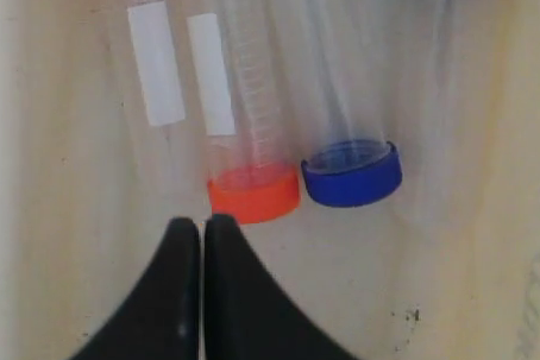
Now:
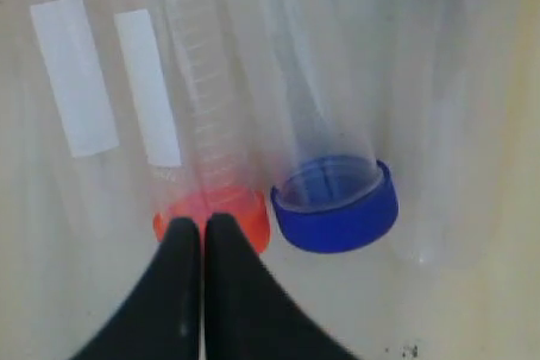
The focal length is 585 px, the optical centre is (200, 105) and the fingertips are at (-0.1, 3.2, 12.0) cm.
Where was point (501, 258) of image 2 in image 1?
[485, 221]
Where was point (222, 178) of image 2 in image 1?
[264, 148]
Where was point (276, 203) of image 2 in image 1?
[305, 169]
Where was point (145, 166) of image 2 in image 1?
[204, 137]
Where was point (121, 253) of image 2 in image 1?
[179, 210]
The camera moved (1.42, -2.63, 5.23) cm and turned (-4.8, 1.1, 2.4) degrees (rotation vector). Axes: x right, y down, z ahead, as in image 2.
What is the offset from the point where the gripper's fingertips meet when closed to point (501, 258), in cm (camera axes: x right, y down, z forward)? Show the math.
In image 1: (485, 221)
Lens distortion: small
Corrected for the turn = (485, 221) rotated by (4.8, -1.1, -2.4) degrees = (471, 158)
Shift in y = 158 − 258 = -100 px
Pixels from centre = 158 − 105 = 53 px
Depth = (focal length × move down − pixels from centre × move ahead) / shift = (585 × (-2.63) − 53 × 5.23) / (-100) = (-1538.55 − 277.19) / (-100) = -1815.74 / (-100) = 18.2 cm
Right of the camera = (x − centre x) × depth / focal length = (501 − 200) × 18.2 / 585 = 9.4 cm
Down from the camera = (y − centre y) × depth / focal length = (258 − 105) × 18.2 / 585 = 4.8 cm
From the fingertips = (right, down, depth) − fingertips = (9.4, 4.8, 18.2) − (-0.1, 3.2, 12.0) = (9.5, 1.6, 6.2) cm
Between the fingers? no
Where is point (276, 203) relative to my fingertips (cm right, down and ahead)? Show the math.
In image 1: (305, 169)
Lens distortion: small
Corrected for the turn = (305, 169) rotated by (4.8, -1.1, -2.4) degrees = (294, 115)
Shift in y = 115 − 203 = -88 px
Pixels from centre = 115 − 105 = 10 px
Depth = (focal length × move down − pixels from centre × move ahead) / shift = (585 × (-2.63) − 10 × 5.23) / (-88) = (-1538.55 − 52.3) / (-88) = -1590.85 / (-88) = 18.1 cm
Right of the camera = (x − centre x) × depth / focal length = (276 − 200) × 18.1 / 585 = 2.4 cm
Down from the camera = (y − centre y) × depth / focal length = (203 − 105) × 18.1 / 585 = 3.0 cm
From the fingertips = (right, down, depth) − fingertips = (2.4, 3.0, 18.1) − (-0.1, 3.2, 12.0) = (2.5, -0.2, 6.1) cm
Between the fingers? no
